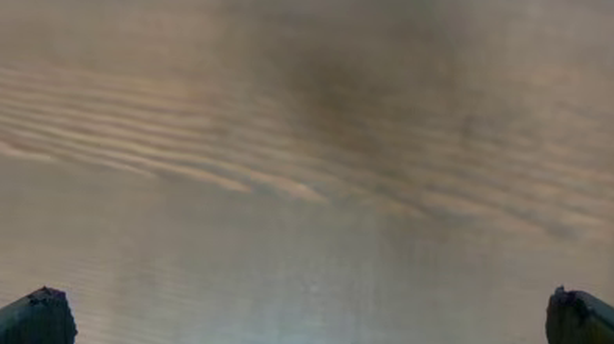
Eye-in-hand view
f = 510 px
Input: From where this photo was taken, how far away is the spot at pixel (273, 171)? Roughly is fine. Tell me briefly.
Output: Roughly 39 centimetres.
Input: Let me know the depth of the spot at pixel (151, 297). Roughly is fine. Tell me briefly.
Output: Approximately 38 centimetres.
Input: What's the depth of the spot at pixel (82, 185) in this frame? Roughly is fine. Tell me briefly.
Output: Close to 40 centimetres.
